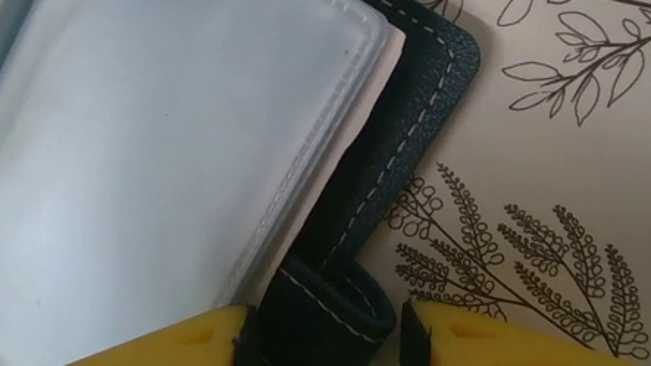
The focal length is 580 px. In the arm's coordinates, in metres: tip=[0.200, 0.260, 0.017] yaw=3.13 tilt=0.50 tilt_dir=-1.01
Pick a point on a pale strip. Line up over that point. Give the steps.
Pale strip: at (341, 141)
Spot straight below the gripper: (332, 330)
Error right in the image ≈ 0.004 m
Error up in the image ≈ 0.031 m
Image right, in the arm's axes = (cos(yaw), sin(yaw)) = (cos(3.13), sin(3.13)) = (-1.000, 0.012)
Image up, in the arm's axes = (-sin(yaw), cos(yaw)) = (-0.012, -1.000)
Move = error right * image right + error up * image up = 0.004 * (-1.000, 0.012) + 0.031 * (-0.012, -1.000) = (-0.004, -0.031) m
Goal = tip + move = (0.200, 0.260) + (-0.004, -0.031) = (0.196, 0.229) m
Distance to move = sqrt((-0.004)^2 + (-0.031)^2) = 0.031 m
Lined up already (within 0.02 m)? 0.031 >= 0.02, so no
